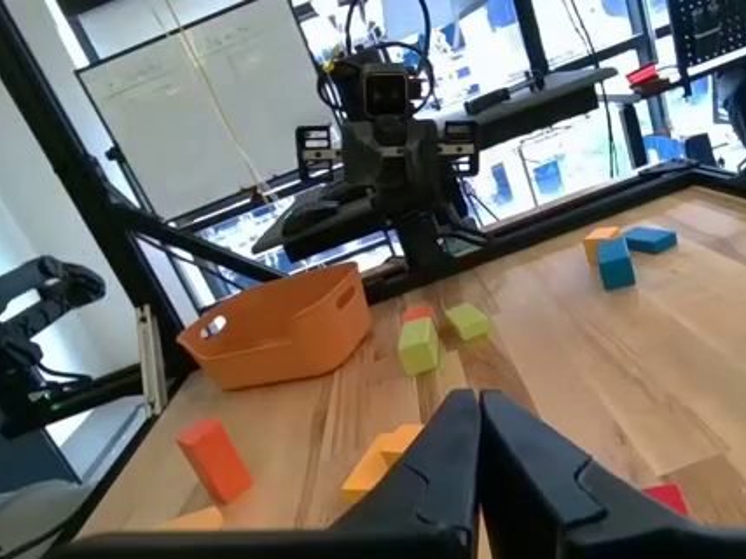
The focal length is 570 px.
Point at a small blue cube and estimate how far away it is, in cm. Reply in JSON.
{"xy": [649, 238], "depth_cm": 59.9}
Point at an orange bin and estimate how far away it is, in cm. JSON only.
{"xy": [296, 329], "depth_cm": 58.2}
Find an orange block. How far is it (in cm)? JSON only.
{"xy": [205, 444], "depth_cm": 43.3}
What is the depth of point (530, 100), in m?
1.08
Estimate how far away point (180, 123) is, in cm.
303.9
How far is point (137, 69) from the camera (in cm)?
295.3
